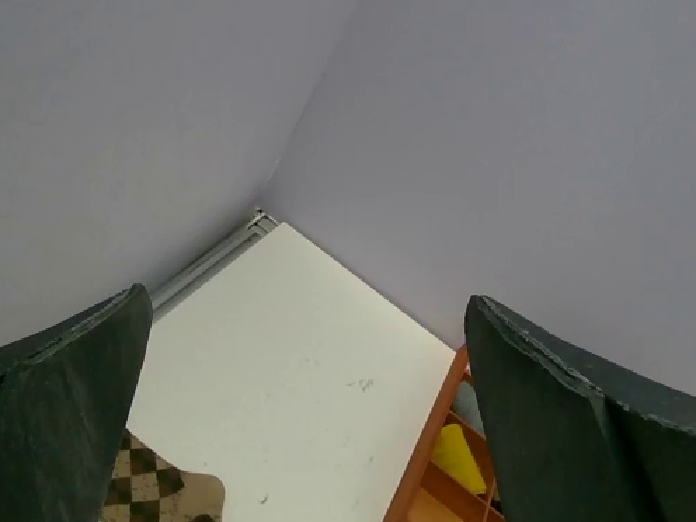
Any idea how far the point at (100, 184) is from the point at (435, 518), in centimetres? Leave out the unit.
50.7
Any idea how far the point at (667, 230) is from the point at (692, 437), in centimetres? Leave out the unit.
69.9
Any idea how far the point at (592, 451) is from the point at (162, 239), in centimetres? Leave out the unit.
60.4
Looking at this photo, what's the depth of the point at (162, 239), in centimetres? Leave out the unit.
62.9
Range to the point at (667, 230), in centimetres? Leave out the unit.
66.8
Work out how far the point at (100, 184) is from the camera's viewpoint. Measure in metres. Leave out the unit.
0.441
